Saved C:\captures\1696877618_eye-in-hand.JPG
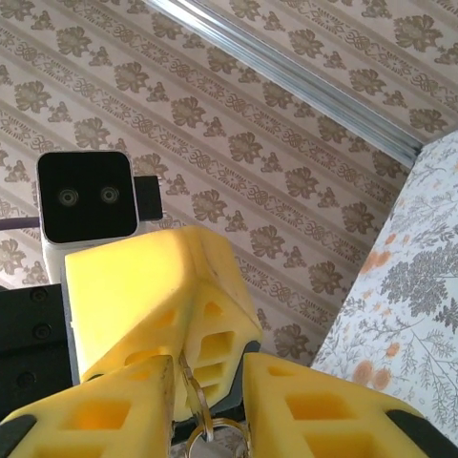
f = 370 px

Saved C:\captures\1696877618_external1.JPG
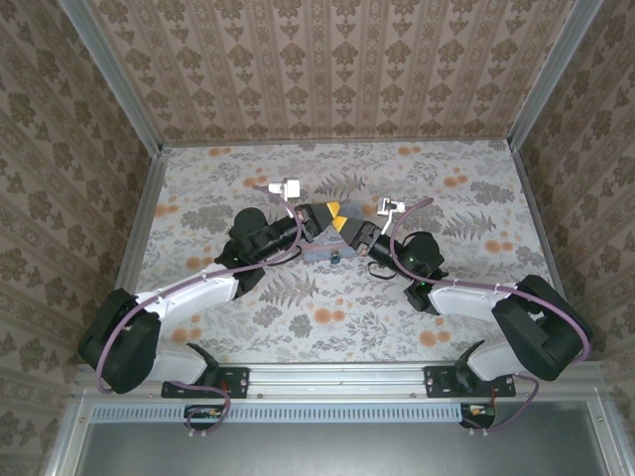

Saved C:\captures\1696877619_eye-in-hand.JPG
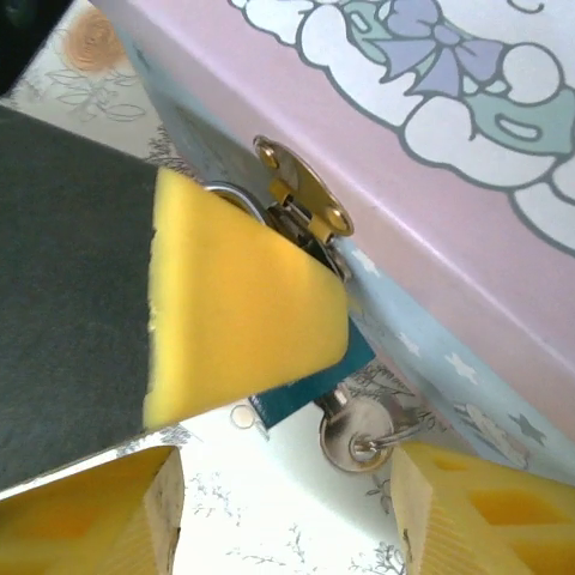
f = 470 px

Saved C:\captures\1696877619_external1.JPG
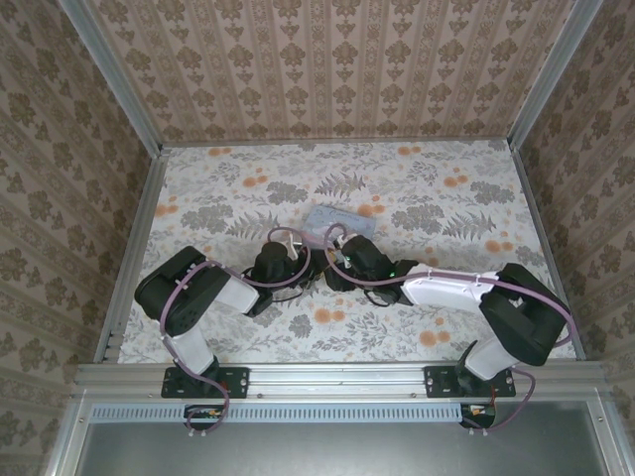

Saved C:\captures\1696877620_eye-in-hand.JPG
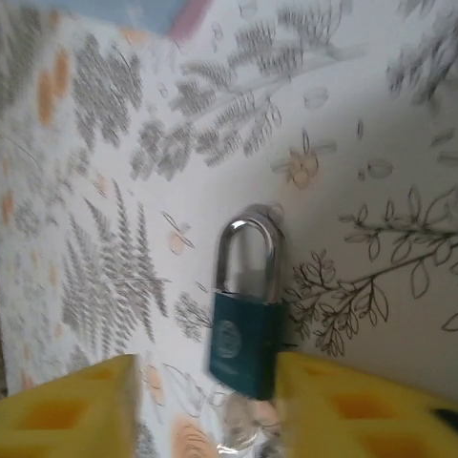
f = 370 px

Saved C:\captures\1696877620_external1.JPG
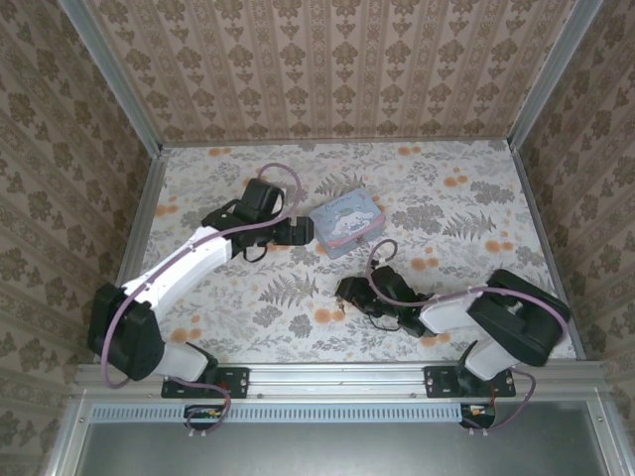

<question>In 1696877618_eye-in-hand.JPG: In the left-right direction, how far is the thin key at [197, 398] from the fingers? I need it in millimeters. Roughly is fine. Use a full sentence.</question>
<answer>The left/right displacement of the thin key at [197, 398] relative to the tool tip is 3 millimeters left.</answer>
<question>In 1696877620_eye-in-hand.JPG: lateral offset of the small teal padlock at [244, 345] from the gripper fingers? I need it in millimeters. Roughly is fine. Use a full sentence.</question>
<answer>For the fingers to line up with the small teal padlock at [244, 345], the hand should shift 10 millimeters right.</answer>
